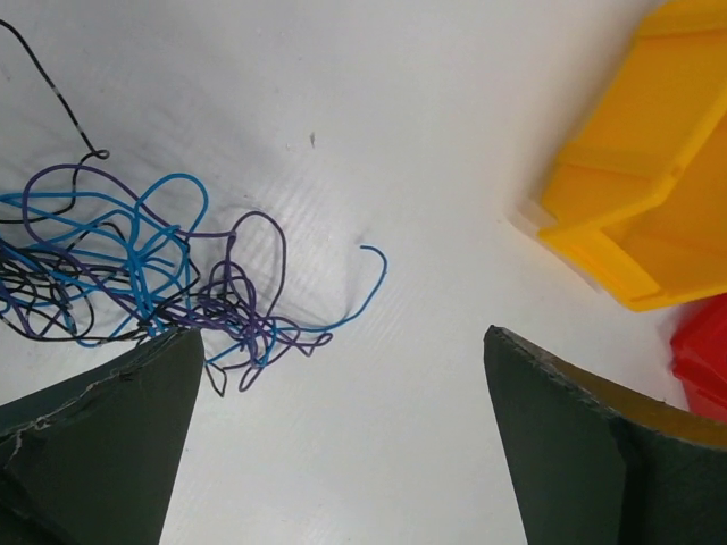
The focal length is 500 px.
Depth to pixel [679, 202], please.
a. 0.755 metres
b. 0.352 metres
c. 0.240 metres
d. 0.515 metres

b. 0.352 metres

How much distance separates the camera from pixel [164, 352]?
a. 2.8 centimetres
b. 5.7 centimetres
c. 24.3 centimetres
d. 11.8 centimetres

d. 11.8 centimetres

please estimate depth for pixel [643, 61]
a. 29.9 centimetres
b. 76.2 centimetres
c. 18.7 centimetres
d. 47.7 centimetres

a. 29.9 centimetres

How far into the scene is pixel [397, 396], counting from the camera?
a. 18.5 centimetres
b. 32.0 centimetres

b. 32.0 centimetres

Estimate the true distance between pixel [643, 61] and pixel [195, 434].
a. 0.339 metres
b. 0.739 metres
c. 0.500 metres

a. 0.339 metres

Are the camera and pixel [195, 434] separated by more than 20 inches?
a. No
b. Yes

a. No

